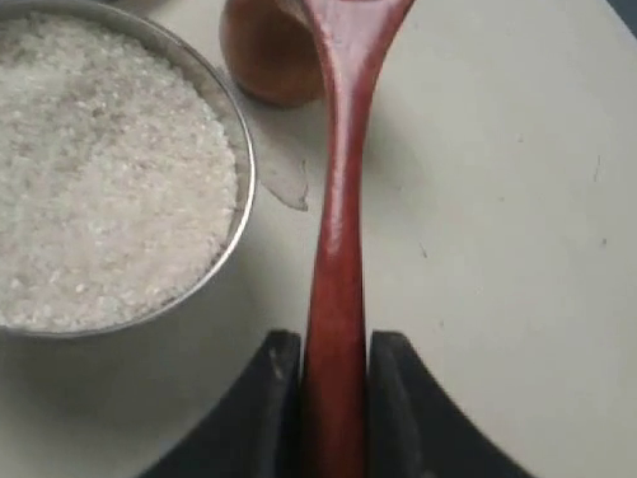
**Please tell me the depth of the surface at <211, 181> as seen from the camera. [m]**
0.266 m.

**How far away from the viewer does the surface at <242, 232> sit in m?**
0.251 m.

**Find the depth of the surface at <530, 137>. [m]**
0.428 m.

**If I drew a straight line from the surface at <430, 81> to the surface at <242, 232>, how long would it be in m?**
0.214 m.

